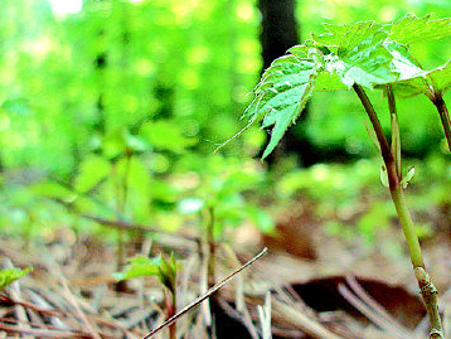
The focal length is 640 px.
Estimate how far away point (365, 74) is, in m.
0.225
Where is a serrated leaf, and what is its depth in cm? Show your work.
Pixel: (282, 93)
Endpoints: (262, 158), (306, 47)
Size in the image = sqrt((306 - 262)^2 + (158 - 47)^2) = 119 px
Physical size: about 4.3 cm
Distance = focal length * physical size / size in the image = 640 * 4.3 / 119 = 23.1 cm
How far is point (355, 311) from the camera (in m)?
0.516
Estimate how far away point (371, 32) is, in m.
0.235
